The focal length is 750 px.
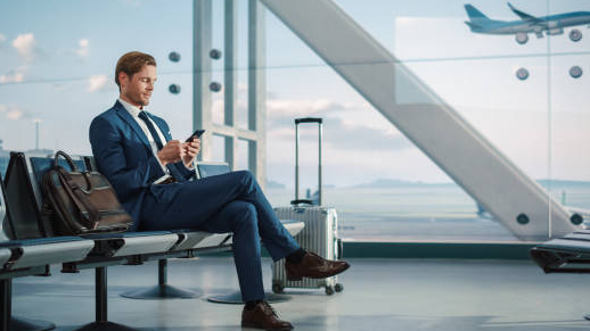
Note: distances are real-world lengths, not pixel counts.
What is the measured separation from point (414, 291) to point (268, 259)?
7.43ft

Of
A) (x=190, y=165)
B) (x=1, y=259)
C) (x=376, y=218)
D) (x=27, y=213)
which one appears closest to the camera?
(x=1, y=259)

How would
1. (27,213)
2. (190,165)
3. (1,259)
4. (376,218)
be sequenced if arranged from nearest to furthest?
(1,259) → (27,213) → (190,165) → (376,218)

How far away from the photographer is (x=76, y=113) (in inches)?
281

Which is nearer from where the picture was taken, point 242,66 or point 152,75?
point 152,75

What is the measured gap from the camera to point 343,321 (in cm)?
370

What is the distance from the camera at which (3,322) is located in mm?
2795

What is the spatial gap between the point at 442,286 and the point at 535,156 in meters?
2.04

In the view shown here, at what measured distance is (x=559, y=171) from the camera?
6.51m

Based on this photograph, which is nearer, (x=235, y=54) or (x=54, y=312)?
(x=54, y=312)

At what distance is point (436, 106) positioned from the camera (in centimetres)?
679

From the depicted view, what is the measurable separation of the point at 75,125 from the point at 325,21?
2575 millimetres

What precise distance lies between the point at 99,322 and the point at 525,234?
176 inches

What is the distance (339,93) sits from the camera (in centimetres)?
686

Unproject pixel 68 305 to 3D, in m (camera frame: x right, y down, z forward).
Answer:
(-1.28, 0.79, 4.22)

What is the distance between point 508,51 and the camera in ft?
21.6

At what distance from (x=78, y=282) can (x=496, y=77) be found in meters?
3.91

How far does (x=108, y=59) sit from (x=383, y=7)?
266cm

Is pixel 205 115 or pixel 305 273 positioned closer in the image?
pixel 305 273

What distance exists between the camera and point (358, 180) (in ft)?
22.3

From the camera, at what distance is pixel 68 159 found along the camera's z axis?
307 cm

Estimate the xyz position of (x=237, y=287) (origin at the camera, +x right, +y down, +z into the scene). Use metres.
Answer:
(-0.39, 0.82, 5.03)

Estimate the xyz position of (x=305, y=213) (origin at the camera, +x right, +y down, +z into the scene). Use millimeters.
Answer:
(68, 302, 4734)
